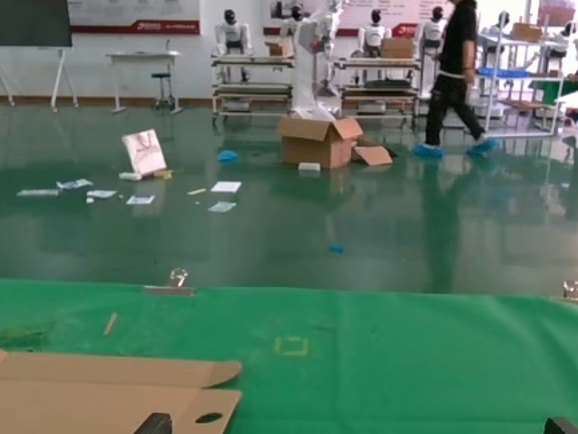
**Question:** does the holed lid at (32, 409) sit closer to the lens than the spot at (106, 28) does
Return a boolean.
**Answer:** True

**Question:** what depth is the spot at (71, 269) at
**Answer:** 3.0 meters

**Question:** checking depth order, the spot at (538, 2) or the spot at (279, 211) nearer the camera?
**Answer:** The spot at (279, 211)

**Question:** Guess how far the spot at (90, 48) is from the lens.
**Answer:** 7.3 meters

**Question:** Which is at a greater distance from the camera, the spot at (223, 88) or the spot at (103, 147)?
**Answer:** The spot at (223, 88)

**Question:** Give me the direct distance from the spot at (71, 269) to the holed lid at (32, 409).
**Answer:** 2.6 meters

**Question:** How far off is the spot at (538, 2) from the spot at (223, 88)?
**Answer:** 4.2 meters

